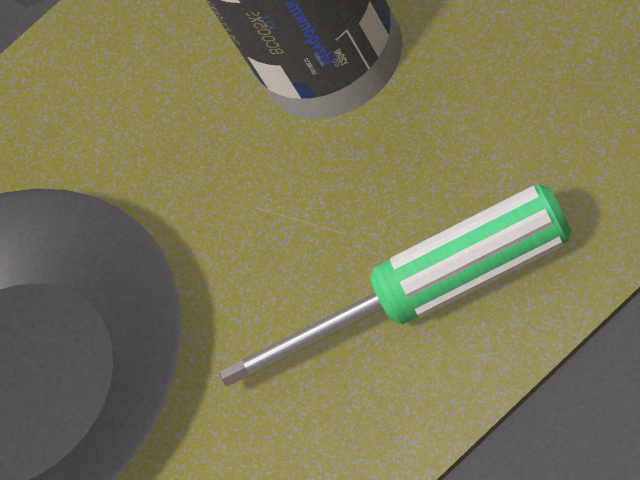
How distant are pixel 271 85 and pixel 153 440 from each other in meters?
0.148

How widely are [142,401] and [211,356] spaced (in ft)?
0.114

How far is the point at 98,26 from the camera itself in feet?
3.239

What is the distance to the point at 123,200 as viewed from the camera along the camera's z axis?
0.934m

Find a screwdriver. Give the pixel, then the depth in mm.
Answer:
(437, 271), 836 mm

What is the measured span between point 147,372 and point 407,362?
99mm

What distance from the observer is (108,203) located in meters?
0.911

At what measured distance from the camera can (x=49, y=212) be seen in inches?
36.33

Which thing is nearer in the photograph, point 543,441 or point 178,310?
point 543,441

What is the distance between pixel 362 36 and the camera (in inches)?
35.14

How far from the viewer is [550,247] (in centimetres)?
83.7

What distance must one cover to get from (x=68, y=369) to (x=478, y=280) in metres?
0.168

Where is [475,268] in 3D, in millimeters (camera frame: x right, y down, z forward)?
(56, 10, 837)

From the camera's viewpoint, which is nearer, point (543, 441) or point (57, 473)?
point (543, 441)

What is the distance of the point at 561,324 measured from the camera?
2.737 ft

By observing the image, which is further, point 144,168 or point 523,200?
point 144,168

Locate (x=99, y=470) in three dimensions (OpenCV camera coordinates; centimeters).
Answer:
(-8.1, 8.5, 85.2)

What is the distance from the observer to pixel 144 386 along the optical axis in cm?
86.6
